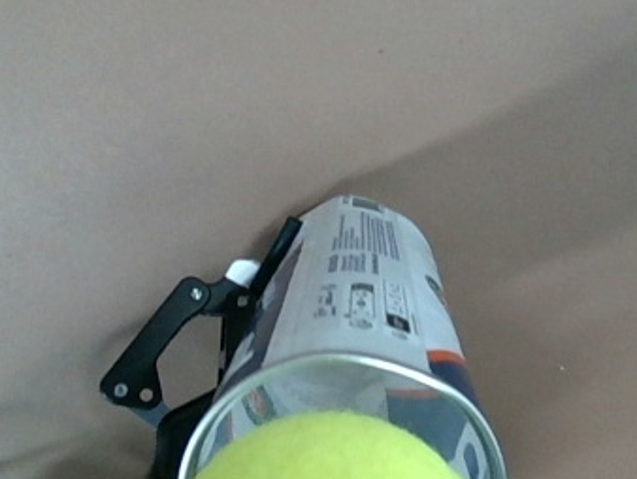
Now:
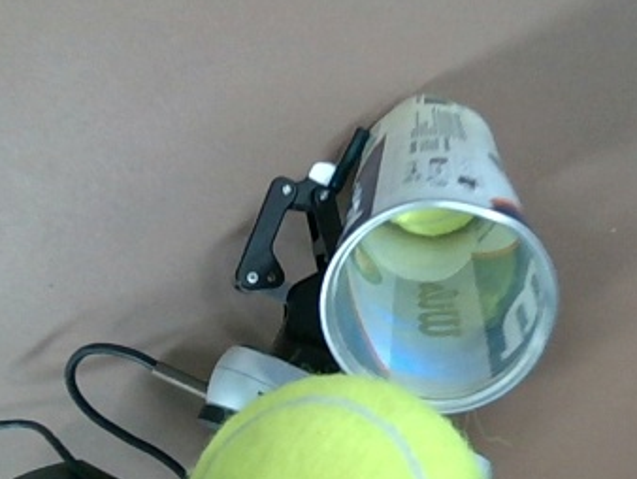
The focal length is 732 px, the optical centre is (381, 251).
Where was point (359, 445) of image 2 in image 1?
moved
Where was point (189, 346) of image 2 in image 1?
[65, 460]
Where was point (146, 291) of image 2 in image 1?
[17, 395]
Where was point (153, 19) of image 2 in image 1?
[47, 87]
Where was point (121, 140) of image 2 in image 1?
out of view
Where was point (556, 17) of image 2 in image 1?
[515, 129]
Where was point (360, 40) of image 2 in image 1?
[290, 134]
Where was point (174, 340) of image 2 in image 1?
[48, 453]
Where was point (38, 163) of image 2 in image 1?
out of view
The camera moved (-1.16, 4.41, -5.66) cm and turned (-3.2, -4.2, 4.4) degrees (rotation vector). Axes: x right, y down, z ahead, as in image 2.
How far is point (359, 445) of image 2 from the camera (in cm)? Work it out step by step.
Match in image 1: it moved, so can't triangulate
Depth by eye: about 13.4 cm
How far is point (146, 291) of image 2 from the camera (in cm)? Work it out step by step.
Match in image 1: (17, 395)
Lens distortion: small
Without the rotation = (17, 395) rotated by (3.2, 4.2, -4.4) degrees = (95, 373)
Parallax in y = 373 - 291 = 82 px
Pixels from centre = 373 - 251 = 122 px
Depth = (focal length * move down - pixels from centre * move ahead) / parallax = (732 * 4.41 - 122 * (-5.66)) / 82 = (3228.12 - (-690.52)) / 82 = 3918.64 / 82 = 47.8 cm
